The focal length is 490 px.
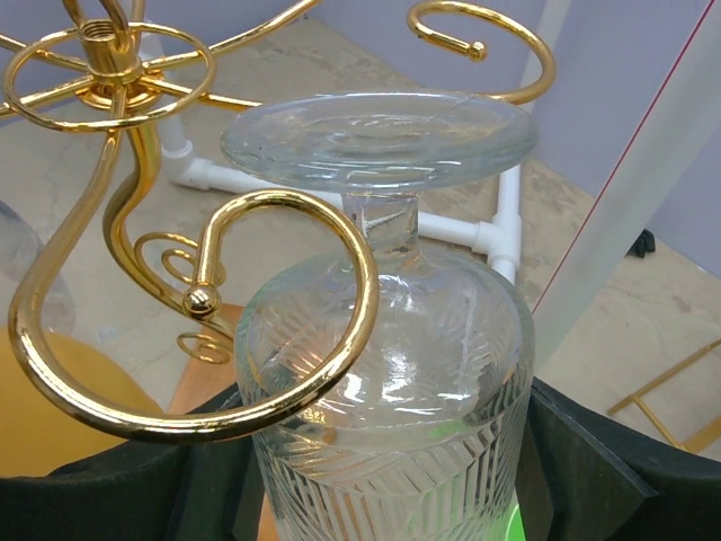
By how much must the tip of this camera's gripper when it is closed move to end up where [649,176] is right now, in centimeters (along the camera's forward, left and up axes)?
(3.5, -10.3, 6.5)

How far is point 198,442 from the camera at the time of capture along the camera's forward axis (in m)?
0.08

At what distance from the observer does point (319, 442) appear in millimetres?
90

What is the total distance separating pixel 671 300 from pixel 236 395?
0.54 meters

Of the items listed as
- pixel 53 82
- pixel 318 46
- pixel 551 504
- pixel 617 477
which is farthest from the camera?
pixel 318 46

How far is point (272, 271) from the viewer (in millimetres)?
500

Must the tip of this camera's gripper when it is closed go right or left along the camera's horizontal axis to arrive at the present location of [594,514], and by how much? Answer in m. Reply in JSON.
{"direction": "right", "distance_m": 0.026}

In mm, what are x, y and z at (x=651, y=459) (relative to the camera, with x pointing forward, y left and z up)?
(67, -43, -28)

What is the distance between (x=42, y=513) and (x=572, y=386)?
0.46 meters

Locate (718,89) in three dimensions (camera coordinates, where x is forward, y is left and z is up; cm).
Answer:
(15.2, -11.8, 6.0)

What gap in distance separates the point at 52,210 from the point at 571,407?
1.888 ft

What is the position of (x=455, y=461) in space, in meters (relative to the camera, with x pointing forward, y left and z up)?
(0.093, -0.018, -0.037)

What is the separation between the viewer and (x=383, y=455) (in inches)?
3.49

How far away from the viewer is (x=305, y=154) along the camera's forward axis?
0.09 metres

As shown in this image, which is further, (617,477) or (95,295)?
(95,295)

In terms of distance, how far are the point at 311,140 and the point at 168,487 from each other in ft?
0.20

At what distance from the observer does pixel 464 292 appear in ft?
0.33

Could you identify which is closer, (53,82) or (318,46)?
(53,82)

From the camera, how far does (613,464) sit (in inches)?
2.59

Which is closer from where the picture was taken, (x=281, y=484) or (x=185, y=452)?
(x=185, y=452)

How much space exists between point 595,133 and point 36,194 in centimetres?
62.4

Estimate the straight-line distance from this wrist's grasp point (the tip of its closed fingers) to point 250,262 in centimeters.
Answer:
37.9

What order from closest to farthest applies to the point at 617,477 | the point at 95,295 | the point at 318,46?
1. the point at 617,477
2. the point at 95,295
3. the point at 318,46

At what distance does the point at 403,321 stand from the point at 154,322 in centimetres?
41.6

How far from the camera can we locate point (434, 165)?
0.09 m

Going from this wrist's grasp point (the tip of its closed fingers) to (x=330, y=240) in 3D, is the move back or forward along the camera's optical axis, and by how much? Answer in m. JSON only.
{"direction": "forward", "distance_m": 0.379}

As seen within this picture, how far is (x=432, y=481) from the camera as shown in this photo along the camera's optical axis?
3.66 inches
